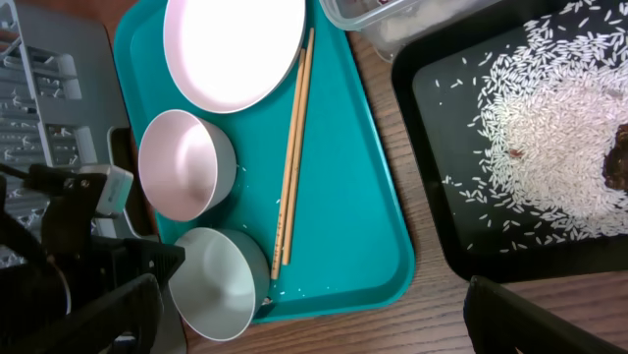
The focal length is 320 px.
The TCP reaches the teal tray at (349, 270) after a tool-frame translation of 37 mm right, 145 mm down and 175 mm forward.
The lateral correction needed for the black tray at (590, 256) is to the right.
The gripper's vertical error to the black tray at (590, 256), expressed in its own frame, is 72 mm down.
